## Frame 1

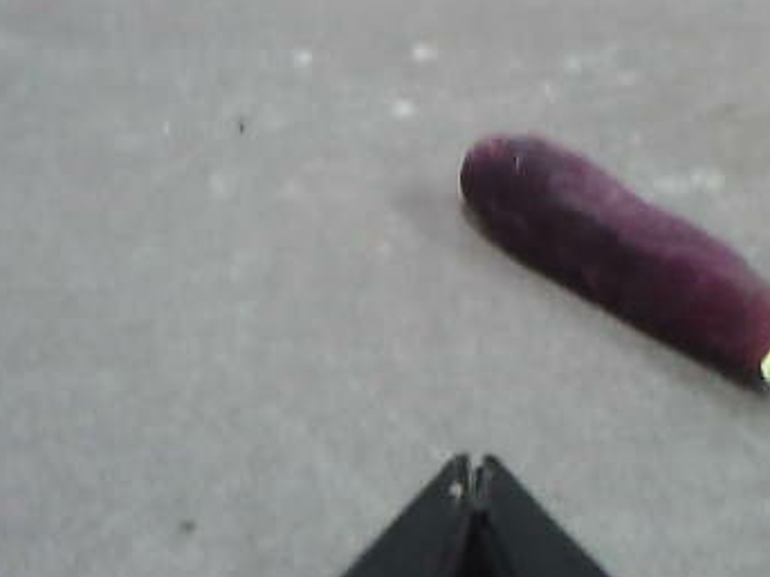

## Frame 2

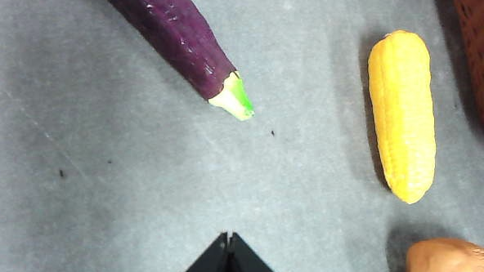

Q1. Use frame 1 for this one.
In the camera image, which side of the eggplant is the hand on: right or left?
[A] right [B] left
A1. B

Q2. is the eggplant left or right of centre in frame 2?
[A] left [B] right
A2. A

